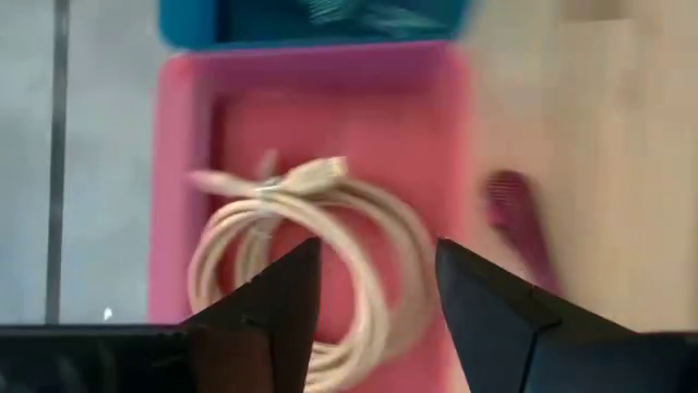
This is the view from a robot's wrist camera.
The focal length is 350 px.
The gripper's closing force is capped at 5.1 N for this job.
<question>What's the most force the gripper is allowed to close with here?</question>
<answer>5.1 N</answer>
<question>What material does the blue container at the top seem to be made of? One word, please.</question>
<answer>Plastic</answer>
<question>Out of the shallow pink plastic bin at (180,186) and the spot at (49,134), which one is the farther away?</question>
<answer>The spot at (49,134).</answer>
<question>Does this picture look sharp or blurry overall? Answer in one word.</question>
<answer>Blurry</answer>
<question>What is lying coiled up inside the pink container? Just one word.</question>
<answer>Cable</answer>
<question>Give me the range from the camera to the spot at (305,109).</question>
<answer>25.4 cm.</answer>
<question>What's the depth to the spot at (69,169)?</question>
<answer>31.6 cm.</answer>
